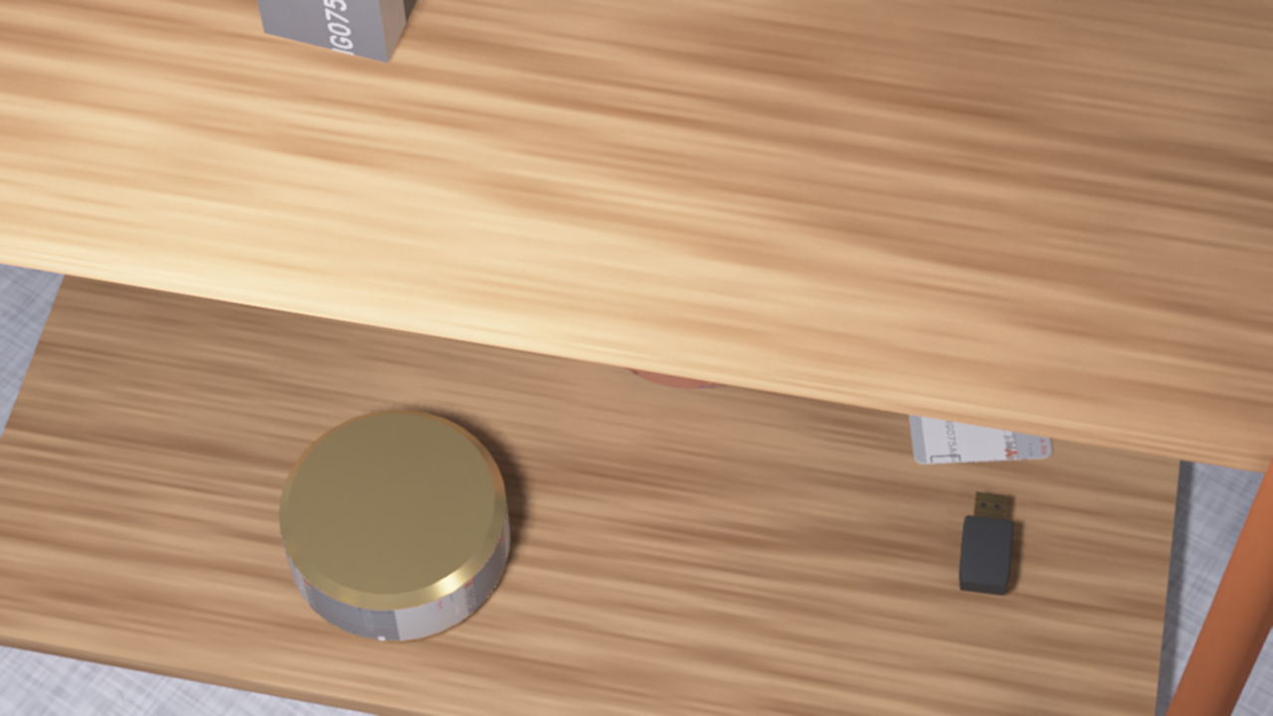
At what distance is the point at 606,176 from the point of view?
720 millimetres

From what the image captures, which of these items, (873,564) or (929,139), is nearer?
(929,139)

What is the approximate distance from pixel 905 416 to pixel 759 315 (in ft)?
1.027

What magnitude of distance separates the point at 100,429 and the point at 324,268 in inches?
12.70

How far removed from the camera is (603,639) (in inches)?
37.23

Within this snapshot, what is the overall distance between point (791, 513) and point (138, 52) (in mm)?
343

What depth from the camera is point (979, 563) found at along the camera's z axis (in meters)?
0.952

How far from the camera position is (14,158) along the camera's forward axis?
72.5 cm

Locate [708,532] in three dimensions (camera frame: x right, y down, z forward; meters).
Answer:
(0.028, 0.067, 0.970)

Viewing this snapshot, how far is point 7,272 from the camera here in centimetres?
105.0

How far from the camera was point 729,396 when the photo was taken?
1.003m

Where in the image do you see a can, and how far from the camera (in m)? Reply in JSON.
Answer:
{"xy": [395, 525], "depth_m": 0.933}

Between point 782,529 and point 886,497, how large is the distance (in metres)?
0.043

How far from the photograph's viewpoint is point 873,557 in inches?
37.93

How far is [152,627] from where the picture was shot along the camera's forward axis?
95.0cm

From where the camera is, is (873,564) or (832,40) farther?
(873,564)

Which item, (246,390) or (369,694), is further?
(246,390)

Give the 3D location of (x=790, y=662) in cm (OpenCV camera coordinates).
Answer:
(5.7, 11.4, 94.0)
